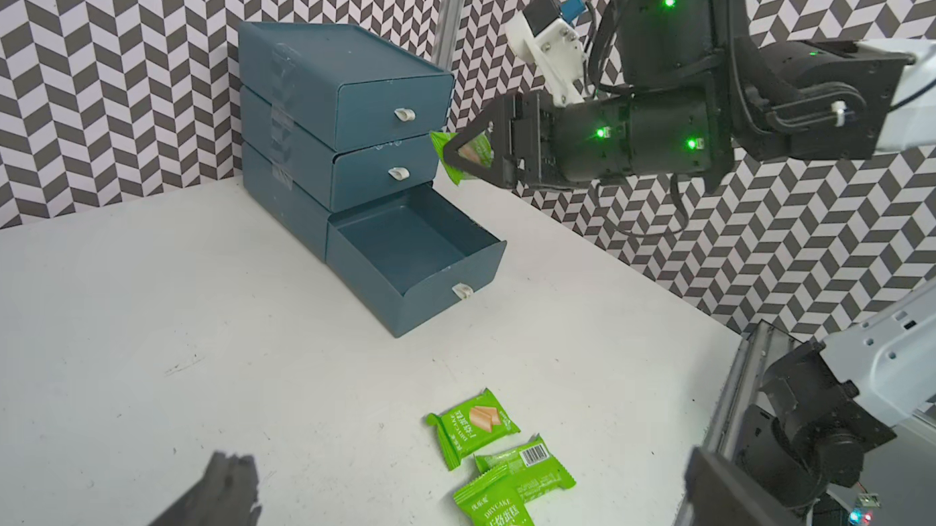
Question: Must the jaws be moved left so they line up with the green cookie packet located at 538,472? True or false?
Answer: false

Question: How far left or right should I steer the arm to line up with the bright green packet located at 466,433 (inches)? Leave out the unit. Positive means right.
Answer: 0.7

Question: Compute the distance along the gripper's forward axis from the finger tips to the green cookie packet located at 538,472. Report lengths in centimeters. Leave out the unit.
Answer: 20.3

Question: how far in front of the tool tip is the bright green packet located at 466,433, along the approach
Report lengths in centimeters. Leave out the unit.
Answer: 22.6

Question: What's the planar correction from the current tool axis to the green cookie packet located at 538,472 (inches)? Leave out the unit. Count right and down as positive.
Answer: (3.3, 11.8)

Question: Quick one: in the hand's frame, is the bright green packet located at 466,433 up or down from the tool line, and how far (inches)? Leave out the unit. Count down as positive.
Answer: 11.0

